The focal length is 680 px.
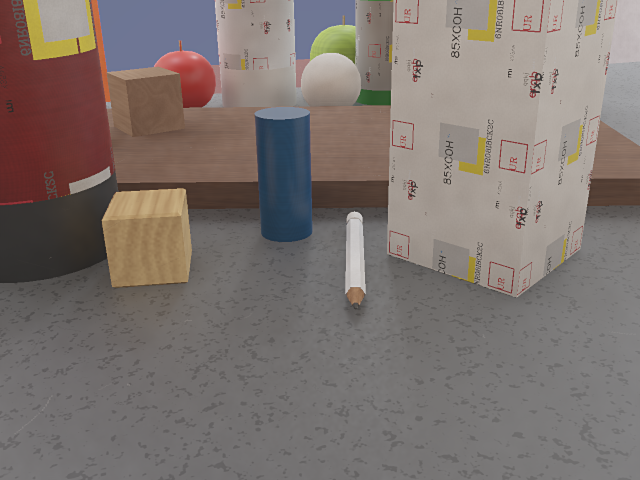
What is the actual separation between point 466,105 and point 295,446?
0.16m

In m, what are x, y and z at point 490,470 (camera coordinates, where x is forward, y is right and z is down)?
(0.206, 0.052, 0.070)

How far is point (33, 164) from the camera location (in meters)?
0.31

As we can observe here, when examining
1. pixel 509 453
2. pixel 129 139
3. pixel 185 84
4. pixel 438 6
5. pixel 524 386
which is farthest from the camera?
pixel 185 84

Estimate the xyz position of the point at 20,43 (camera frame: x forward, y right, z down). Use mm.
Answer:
(290, -128, -84)

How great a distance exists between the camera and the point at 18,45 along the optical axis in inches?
11.39

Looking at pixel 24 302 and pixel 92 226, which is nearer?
pixel 24 302

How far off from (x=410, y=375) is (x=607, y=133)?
1.084 feet

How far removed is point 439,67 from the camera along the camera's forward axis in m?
0.29

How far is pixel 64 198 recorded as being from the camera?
0.32 m

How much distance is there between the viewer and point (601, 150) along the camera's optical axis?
458 millimetres

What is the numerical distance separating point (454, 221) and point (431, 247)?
20mm

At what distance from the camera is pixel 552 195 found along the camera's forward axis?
304mm

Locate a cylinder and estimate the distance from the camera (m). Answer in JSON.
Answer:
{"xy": [284, 173], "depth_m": 0.352}

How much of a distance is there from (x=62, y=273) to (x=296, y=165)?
0.13 metres

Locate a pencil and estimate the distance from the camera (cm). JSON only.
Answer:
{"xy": [355, 260], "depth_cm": 32.5}

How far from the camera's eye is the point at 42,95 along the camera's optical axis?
30.2 centimetres

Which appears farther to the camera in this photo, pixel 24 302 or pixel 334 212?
pixel 334 212

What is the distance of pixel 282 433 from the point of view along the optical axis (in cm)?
22.3
